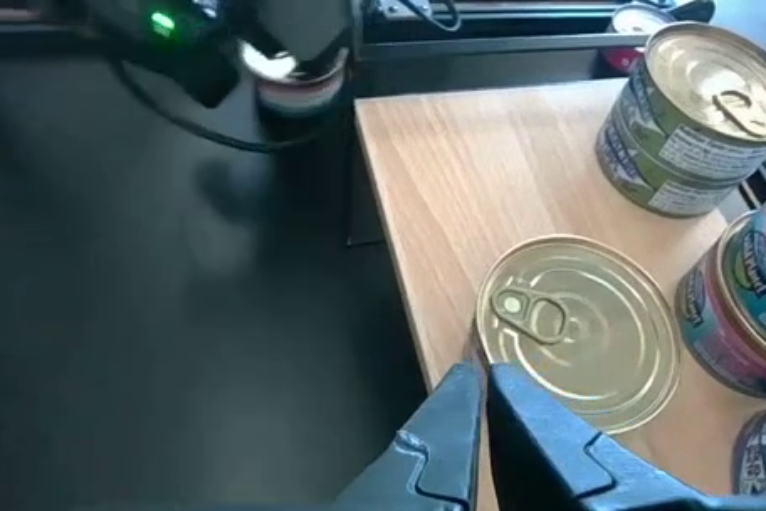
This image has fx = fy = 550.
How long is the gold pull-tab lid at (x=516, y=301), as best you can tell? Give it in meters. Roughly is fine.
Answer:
0.03m.
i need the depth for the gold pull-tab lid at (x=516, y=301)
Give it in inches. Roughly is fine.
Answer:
9in.
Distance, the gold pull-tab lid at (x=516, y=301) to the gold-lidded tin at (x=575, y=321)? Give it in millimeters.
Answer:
26mm.
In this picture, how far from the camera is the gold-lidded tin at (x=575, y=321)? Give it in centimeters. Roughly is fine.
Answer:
23cm.
